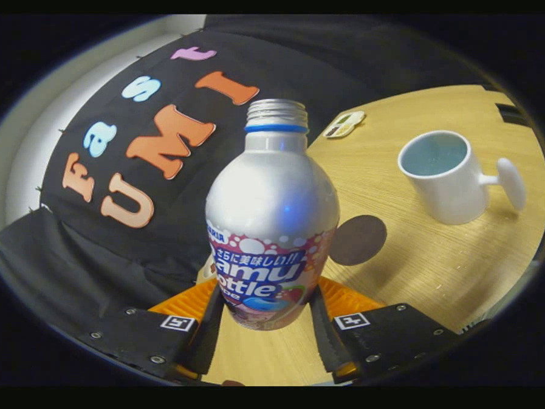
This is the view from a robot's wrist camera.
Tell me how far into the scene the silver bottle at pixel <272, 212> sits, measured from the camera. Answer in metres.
0.077 metres or so.
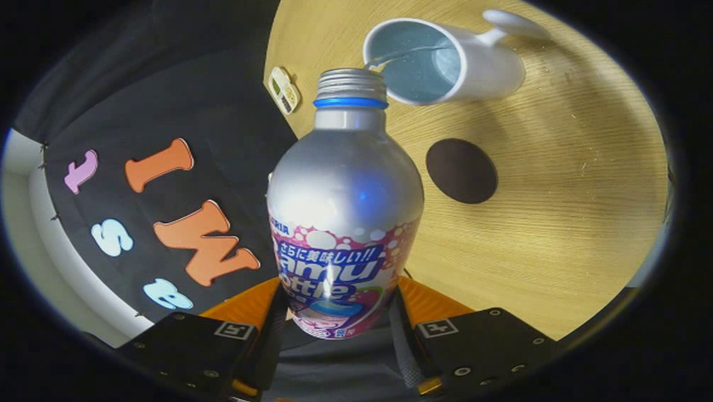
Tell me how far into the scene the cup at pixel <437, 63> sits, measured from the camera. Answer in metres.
0.170 metres or so.
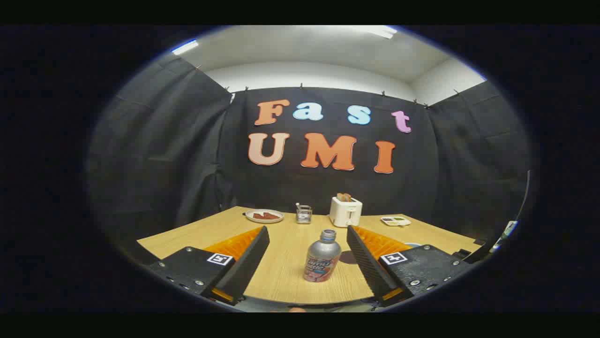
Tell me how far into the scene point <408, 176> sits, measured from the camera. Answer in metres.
0.920 metres or so.
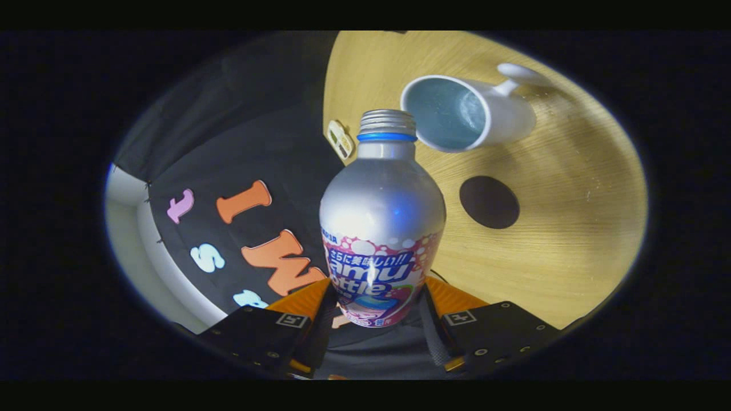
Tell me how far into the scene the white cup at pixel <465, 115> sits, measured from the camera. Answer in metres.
0.157 metres or so.
